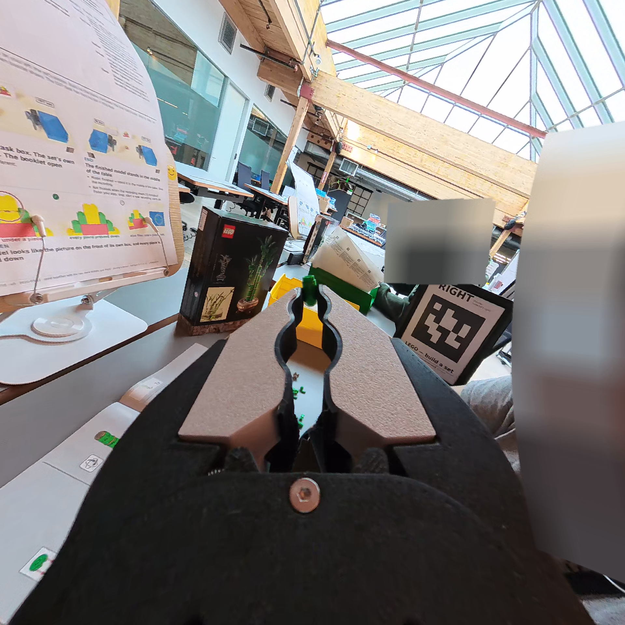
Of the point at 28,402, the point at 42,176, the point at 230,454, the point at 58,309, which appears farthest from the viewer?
the point at 58,309

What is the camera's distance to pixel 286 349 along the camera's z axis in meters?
0.101

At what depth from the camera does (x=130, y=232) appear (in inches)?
16.16

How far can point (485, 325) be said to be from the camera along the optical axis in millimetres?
702

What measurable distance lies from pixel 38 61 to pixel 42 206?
15.1cm

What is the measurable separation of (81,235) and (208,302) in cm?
23.8

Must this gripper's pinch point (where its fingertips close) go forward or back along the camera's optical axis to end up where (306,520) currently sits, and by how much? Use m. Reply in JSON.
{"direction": "back", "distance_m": 0.106}

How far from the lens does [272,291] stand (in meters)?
0.708

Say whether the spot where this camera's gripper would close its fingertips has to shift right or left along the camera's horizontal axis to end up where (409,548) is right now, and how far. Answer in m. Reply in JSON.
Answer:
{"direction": "right", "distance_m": 0.017}

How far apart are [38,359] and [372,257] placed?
907 mm

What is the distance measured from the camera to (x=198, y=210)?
4.764 metres

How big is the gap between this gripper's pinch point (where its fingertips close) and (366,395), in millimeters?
88

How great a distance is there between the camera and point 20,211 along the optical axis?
0.284 meters

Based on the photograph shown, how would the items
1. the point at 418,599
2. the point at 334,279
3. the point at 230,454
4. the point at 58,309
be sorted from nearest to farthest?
1. the point at 418,599
2. the point at 230,454
3. the point at 58,309
4. the point at 334,279

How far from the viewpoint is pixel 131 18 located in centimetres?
343.0

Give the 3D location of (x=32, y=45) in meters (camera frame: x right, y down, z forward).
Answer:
(-0.297, -0.284, 0.278)

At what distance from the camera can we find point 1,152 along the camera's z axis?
0.865ft

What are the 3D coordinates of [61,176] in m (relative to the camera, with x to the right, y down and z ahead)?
(-0.301, -0.163, 0.313)

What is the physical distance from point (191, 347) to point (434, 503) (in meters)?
0.557

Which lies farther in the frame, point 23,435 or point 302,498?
point 23,435

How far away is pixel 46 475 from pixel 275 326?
1.173 ft

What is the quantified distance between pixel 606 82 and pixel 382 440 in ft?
25.821

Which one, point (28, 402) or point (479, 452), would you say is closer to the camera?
point (479, 452)

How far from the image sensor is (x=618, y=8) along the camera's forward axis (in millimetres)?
3770

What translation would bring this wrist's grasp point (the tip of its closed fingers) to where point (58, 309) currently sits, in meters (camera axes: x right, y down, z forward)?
(-0.451, 0.009, 0.314)

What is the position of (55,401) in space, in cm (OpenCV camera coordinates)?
(-33.6, 11.6, 34.3)
